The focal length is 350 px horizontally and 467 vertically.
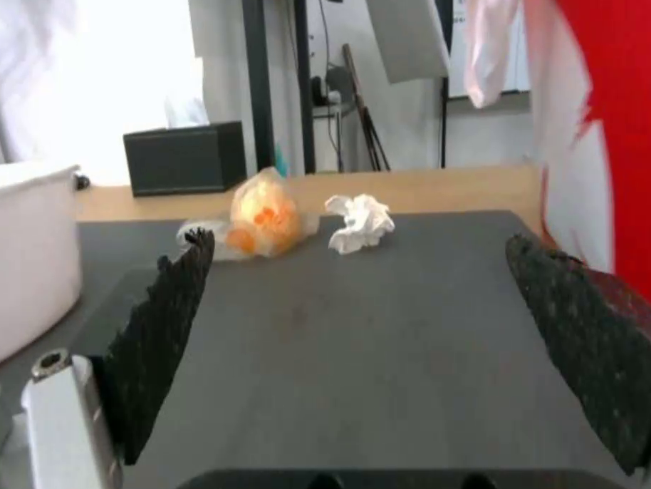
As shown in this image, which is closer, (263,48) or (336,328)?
(336,328)

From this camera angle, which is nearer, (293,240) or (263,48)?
(293,240)

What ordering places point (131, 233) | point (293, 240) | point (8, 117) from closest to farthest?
point (293, 240), point (131, 233), point (8, 117)

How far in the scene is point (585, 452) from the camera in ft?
0.528

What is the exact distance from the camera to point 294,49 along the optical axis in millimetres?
1379

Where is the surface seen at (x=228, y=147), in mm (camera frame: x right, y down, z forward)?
(-199, -148, 711)

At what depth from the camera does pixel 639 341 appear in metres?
0.072

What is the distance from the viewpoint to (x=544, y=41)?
219mm

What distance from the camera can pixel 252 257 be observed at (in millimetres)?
356

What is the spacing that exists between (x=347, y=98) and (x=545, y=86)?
226.2 centimetres

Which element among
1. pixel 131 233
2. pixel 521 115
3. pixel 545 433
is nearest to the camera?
pixel 545 433

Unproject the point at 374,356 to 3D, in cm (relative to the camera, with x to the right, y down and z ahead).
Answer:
(3.2, 5.5, 22.7)

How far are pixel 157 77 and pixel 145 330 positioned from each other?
804 mm

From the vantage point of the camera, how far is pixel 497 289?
0.286 meters

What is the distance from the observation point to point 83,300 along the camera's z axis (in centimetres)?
33.2

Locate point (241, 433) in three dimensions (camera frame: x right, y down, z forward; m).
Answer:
(-0.044, 0.075, 0.183)

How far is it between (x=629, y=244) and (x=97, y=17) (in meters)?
0.947

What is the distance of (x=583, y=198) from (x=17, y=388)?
0.375 m

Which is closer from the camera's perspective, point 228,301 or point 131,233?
point 228,301

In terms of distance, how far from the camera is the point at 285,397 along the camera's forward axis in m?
0.202

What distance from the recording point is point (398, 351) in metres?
0.231

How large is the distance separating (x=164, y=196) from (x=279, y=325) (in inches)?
21.54

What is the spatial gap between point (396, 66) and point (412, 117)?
87.4 centimetres
